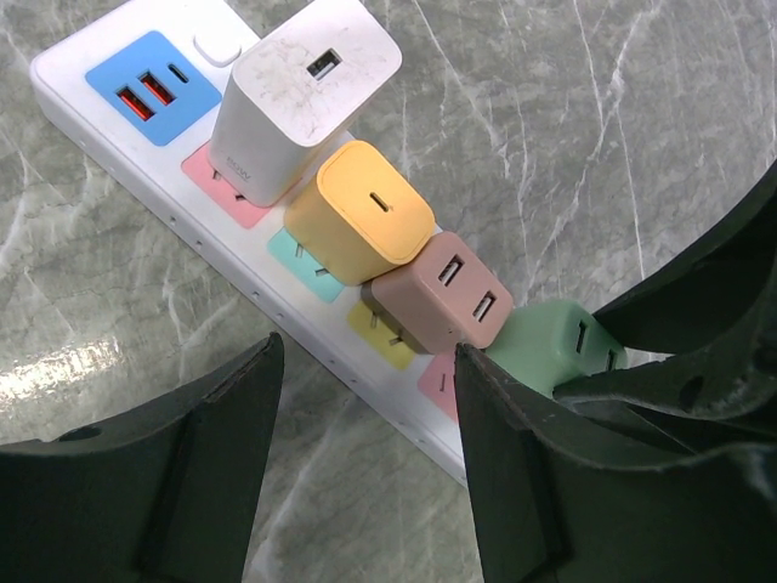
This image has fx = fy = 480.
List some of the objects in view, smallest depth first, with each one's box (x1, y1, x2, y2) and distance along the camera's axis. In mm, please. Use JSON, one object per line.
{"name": "white charger", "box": [210, 0, 402, 206], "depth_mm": 137}
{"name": "yellow charger", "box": [284, 141, 435, 285], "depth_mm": 154}
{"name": "pink charger", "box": [362, 232, 514, 355], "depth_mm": 160}
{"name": "white power strip", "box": [30, 0, 466, 485], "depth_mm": 179}

